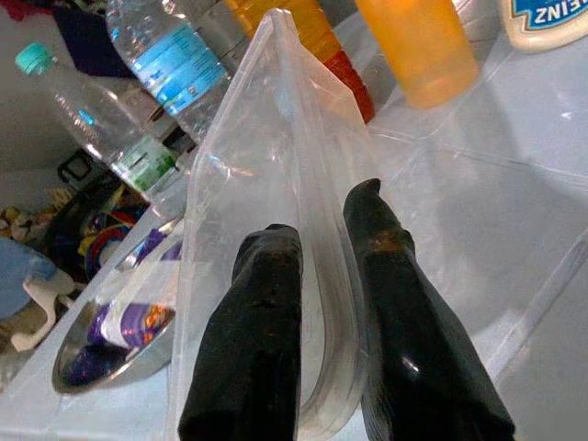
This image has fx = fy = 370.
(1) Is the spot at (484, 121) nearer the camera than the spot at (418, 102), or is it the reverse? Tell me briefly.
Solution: The spot at (484, 121), by the look of it.
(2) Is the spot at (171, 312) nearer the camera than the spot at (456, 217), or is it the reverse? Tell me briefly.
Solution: The spot at (456, 217), by the look of it.
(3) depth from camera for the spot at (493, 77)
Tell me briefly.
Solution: Approximately 24.0 cm.
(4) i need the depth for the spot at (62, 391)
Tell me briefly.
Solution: 24.4 cm or so.
